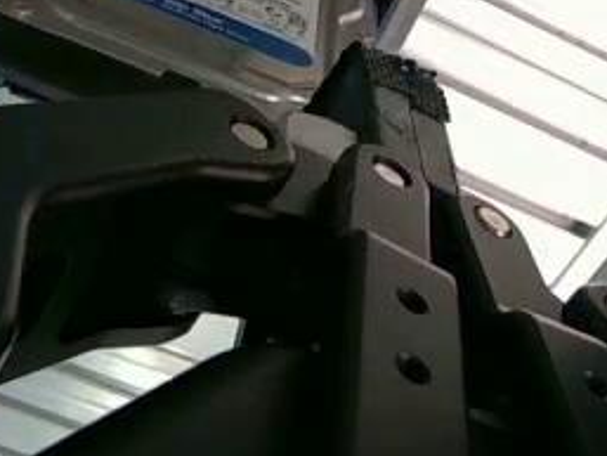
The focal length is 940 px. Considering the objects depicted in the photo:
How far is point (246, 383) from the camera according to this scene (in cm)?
8.6

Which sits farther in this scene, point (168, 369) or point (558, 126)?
point (168, 369)

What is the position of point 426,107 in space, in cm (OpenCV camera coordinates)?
(2.0, -2.0, 15.3)

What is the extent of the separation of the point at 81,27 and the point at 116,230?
5.28 inches

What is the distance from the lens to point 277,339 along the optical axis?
110mm

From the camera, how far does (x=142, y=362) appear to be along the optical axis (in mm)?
494

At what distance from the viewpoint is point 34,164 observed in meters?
0.090

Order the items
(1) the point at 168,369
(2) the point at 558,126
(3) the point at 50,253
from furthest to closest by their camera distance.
(1) the point at 168,369 > (2) the point at 558,126 > (3) the point at 50,253

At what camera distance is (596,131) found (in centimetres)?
39.9

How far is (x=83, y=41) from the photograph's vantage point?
0.217m

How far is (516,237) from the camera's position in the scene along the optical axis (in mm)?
128

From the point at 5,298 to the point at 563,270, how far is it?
0.397m

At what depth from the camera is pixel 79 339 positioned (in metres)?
0.103

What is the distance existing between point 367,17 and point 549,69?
4.63 inches

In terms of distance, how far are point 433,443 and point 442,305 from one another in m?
0.022

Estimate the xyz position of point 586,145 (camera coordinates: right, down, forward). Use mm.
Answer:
(124, -36, 407)

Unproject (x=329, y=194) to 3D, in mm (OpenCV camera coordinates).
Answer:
(3, -4, 118)

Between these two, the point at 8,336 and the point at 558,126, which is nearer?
the point at 8,336

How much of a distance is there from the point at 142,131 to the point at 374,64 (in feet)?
0.214

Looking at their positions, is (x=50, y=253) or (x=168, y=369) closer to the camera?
(x=50, y=253)

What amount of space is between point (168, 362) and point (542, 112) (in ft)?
0.753

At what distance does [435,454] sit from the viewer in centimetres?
7.6

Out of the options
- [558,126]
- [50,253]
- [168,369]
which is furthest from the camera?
[168,369]
